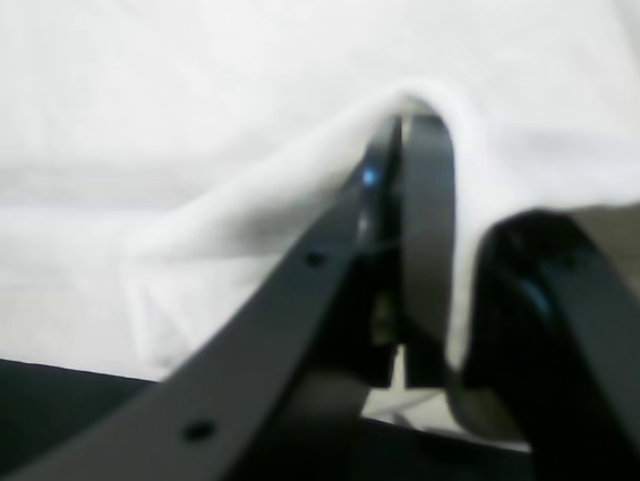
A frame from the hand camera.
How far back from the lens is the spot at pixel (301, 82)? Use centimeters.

20.9 cm

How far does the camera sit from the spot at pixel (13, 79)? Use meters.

0.288 m

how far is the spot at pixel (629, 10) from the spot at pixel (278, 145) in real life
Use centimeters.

12.0 cm

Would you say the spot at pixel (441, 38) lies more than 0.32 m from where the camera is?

no

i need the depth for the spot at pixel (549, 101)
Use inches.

6.3 in

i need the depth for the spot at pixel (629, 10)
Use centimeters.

14.6 cm

